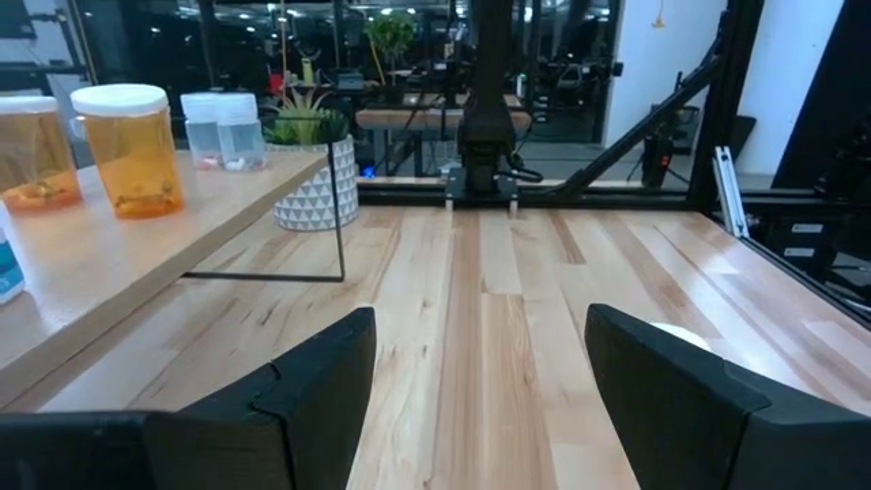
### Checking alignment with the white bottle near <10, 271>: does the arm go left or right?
left

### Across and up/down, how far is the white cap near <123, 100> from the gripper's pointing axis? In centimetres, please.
left by 19.1 cm, then up by 5.1 cm

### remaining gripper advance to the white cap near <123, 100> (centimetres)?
16.5 cm

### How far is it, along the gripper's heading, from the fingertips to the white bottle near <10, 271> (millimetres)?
62 mm

